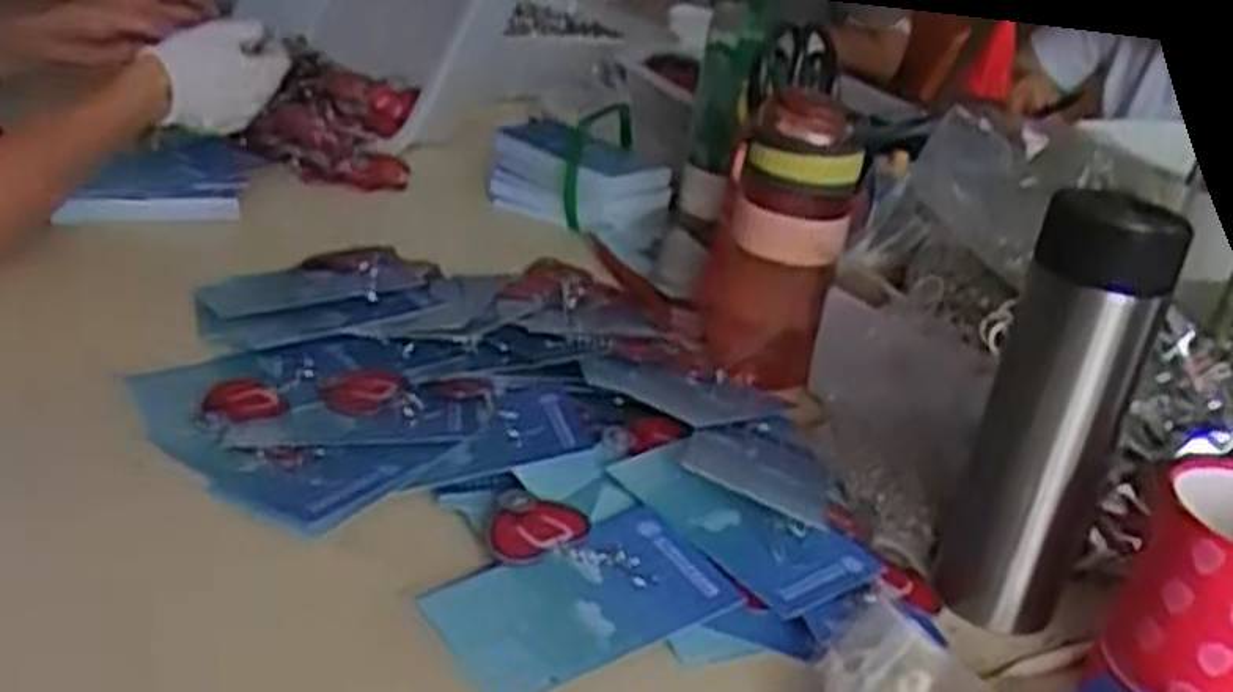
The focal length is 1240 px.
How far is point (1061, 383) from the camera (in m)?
0.574
